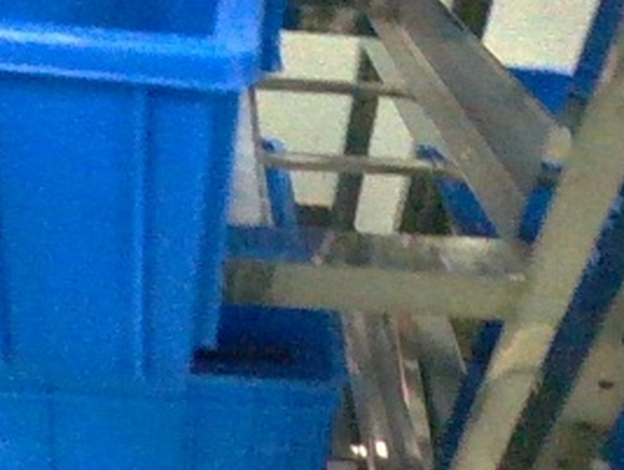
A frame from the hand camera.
How far is the surface at (379,31) from where the picture was taken?
1.198 metres
Does the surface at (92,122) or the surface at (78,410) sit farther from the camera?
The surface at (78,410)
Find the depth of the surface at (12,125).
0.372 metres
Checking: how far is the surface at (550,183) from my camera right now?
0.619 metres
Checking: how far is the surface at (122,251) from my camera right now?
0.403 metres
